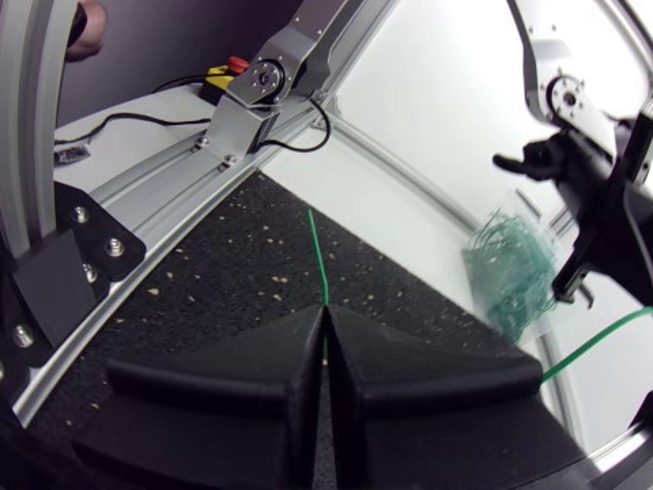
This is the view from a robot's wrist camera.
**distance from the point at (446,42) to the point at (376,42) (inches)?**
6.5 inches

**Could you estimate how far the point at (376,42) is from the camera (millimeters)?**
591 millimeters

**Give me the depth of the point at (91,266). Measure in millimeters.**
152 millimeters

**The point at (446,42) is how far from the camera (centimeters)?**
55.3 centimeters

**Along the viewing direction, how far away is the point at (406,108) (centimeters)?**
66.4 centimeters

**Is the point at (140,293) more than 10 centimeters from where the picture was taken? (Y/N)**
Y

